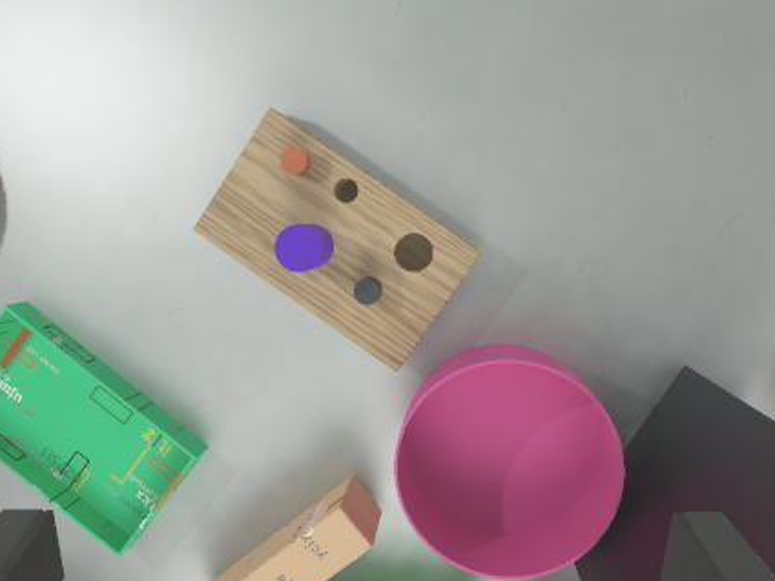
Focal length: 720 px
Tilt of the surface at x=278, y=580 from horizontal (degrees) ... 0
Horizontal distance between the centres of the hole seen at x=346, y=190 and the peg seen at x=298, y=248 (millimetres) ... 36
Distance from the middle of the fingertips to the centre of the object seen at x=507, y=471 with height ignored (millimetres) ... 90
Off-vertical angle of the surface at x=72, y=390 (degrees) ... 90
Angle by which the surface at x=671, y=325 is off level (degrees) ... 0
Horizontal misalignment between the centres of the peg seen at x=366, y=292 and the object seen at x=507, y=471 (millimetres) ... 118
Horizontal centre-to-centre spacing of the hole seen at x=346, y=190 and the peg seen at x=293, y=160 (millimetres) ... 31
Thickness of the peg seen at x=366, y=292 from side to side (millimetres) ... 15
